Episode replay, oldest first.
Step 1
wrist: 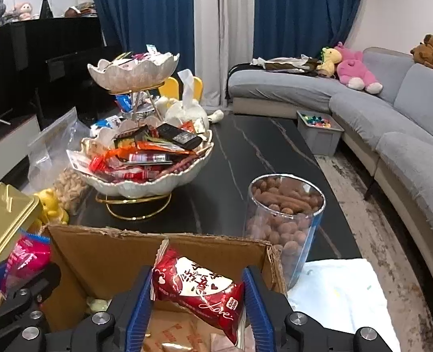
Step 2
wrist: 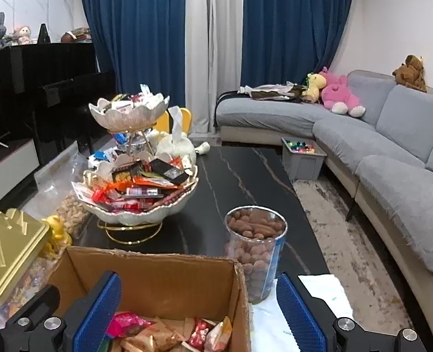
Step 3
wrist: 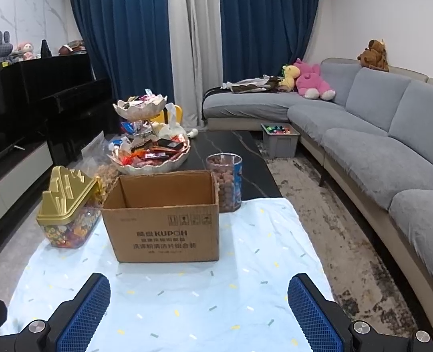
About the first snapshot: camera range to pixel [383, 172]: 1.00 metres
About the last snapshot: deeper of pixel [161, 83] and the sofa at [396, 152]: pixel [161, 83]
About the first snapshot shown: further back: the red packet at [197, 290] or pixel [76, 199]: pixel [76, 199]
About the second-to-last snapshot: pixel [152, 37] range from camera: 2.18 metres
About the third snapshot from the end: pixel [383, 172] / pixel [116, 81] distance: 1.15 metres
